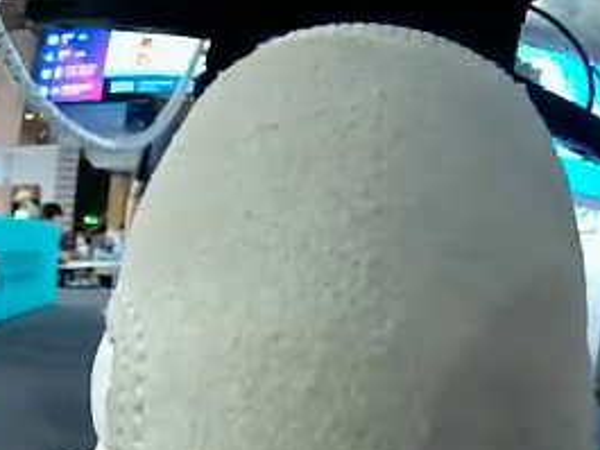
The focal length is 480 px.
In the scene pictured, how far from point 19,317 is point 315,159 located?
2.163 ft

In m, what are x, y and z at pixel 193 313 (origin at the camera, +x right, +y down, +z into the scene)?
(-0.011, 0.009, 0.046)

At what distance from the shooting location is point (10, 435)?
0.676 ft

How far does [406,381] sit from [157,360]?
0.082 ft

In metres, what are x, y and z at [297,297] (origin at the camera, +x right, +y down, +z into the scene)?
(0.000, 0.007, 0.044)

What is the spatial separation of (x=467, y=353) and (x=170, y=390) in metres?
0.030

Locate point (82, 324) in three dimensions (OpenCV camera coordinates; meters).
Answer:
(-0.281, 0.117, 0.565)

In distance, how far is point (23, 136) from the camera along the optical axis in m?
5.250

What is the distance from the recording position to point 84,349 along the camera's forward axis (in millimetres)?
424

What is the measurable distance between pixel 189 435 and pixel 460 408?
0.027m

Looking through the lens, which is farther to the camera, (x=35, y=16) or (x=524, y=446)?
(x=35, y=16)

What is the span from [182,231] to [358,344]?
22mm

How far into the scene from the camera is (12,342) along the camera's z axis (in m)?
0.422

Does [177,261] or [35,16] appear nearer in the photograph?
[177,261]

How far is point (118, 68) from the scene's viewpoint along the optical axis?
5.751m

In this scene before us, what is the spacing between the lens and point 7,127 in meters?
5.283

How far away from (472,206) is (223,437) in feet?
0.112

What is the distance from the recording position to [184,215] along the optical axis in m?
0.050

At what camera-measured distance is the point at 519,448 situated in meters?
0.041

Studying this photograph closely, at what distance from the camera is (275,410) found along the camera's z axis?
0.136 ft

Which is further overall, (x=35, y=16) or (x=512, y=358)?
(x=35, y=16)
